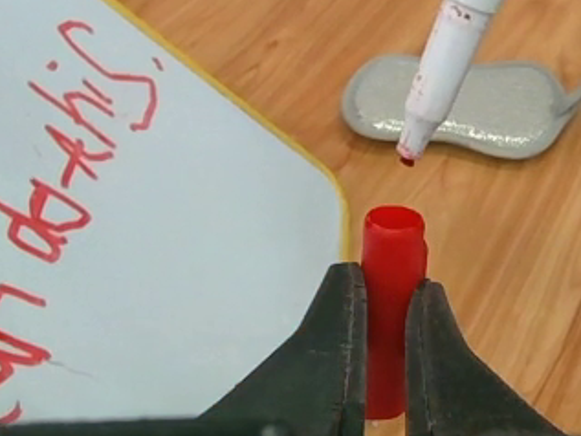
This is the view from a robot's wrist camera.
1. Say whether pixel (8, 217) is located less than 0.2 meters from the camera that shot this.
no
2. I'm trying to tell which is farther from the camera, pixel (323, 130) or pixel (338, 343).
pixel (323, 130)
3. the depth at pixel (512, 165)? Measure in m.
approximately 0.505 meters
4. What distance is pixel (219, 270) from the camera at? Measure in m.
approximately 0.366 meters
5. Camera distance of pixel (244, 299)? Measure in m.
approximately 0.370 meters
6. Estimate depth: pixel (372, 105). Measure in m.
approximately 0.538 meters
